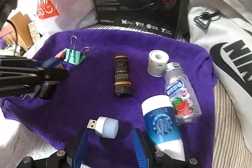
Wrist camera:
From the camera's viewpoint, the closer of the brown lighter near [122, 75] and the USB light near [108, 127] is the USB light.
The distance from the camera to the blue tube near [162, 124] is 0.10 m.
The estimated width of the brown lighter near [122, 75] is 0.02 m.
